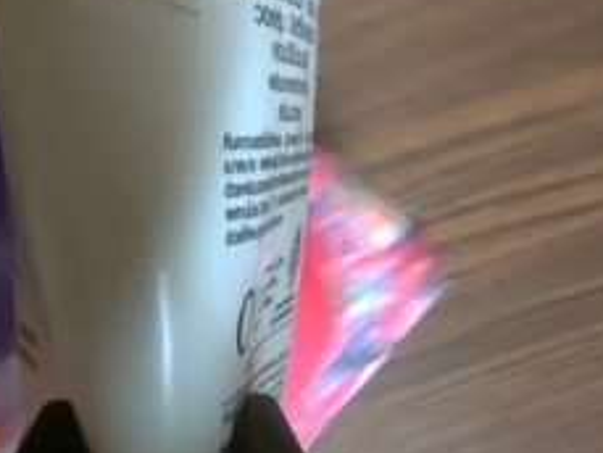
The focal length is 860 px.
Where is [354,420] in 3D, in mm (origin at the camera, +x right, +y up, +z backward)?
(14, -55, -260)

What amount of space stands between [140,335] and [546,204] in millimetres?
189

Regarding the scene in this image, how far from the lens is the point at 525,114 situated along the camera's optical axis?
232 mm

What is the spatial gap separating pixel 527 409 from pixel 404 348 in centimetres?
4.8

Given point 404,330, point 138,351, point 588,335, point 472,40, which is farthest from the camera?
point 588,335

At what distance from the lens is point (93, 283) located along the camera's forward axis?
0.246ft

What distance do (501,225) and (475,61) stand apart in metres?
0.048

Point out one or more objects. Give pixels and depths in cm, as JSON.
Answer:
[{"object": "cream tube", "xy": [146, 64], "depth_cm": 7.6}]

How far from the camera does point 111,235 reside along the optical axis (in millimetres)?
75

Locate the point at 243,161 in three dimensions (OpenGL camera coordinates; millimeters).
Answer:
(-6, 6, -82)

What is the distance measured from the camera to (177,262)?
0.248 feet

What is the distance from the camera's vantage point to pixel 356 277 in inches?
9.05

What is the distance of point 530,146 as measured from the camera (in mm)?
236

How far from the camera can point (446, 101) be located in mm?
223

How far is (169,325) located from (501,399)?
0.699ft

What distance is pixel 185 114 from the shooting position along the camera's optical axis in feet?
0.253

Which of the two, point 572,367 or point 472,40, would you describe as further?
point 572,367

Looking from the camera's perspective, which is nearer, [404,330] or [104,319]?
[104,319]
